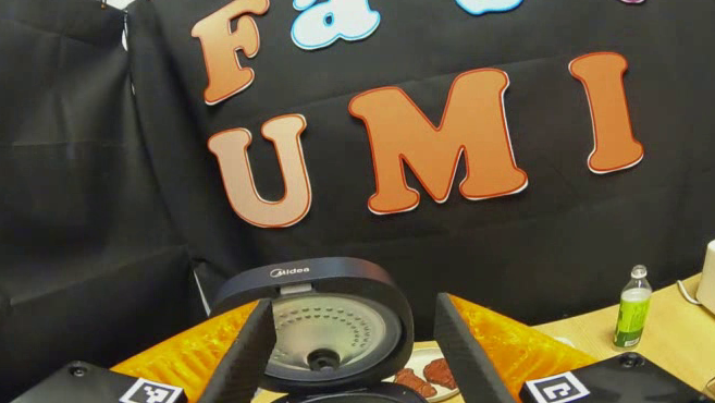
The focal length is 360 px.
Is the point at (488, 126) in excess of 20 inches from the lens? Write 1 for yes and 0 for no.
1

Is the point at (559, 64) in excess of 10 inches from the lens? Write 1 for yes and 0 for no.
1

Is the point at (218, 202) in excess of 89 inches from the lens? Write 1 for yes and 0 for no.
0

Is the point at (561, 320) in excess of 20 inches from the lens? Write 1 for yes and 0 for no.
1

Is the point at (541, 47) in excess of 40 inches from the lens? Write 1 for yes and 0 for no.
0

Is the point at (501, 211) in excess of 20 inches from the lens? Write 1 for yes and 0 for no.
1

